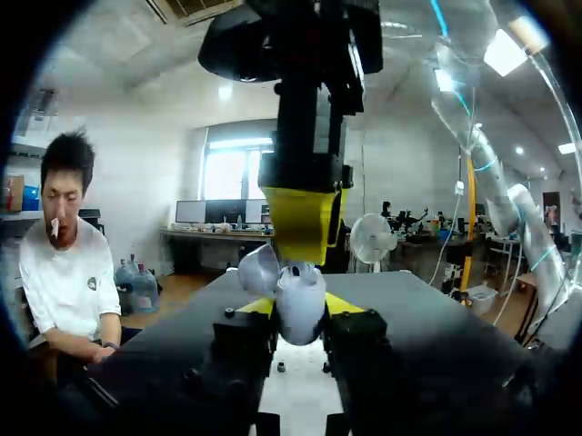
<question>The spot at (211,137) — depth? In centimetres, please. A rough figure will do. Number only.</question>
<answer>293</answer>
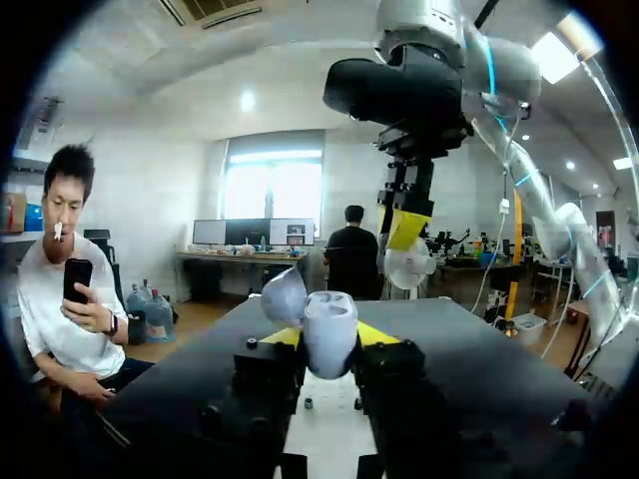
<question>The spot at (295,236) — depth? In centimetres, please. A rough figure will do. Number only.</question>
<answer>249</answer>
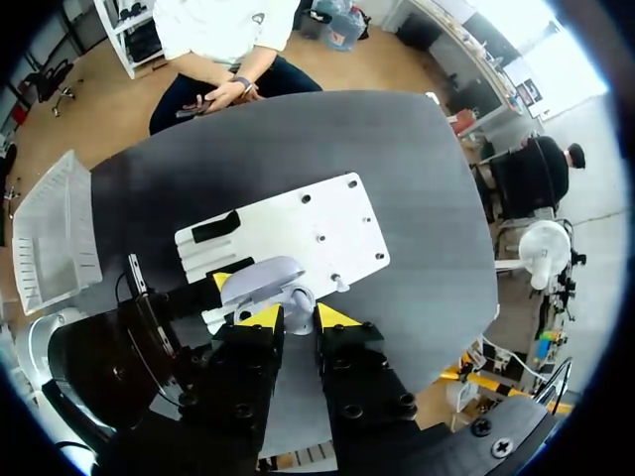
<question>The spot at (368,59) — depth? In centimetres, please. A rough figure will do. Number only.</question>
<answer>138</answer>
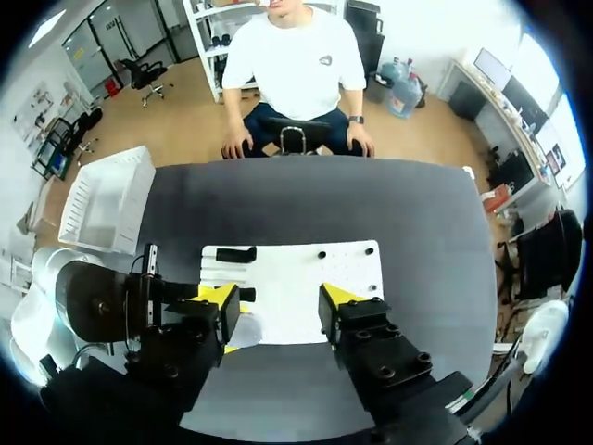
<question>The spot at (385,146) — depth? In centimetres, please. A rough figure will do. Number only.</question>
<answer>134</answer>
